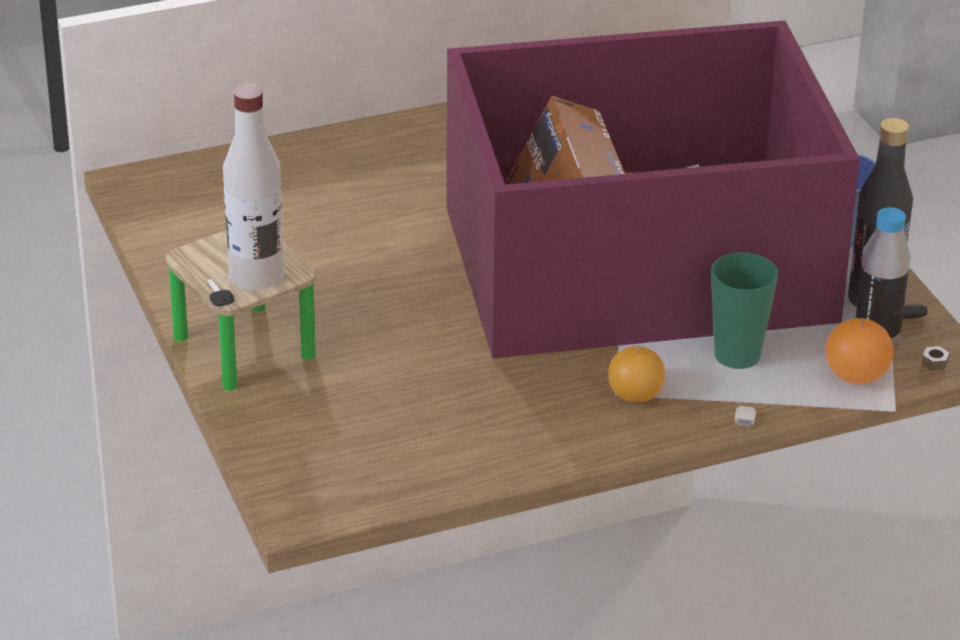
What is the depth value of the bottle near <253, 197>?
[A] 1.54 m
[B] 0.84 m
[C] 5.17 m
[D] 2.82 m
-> D
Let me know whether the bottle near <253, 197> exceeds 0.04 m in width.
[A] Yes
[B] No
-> A
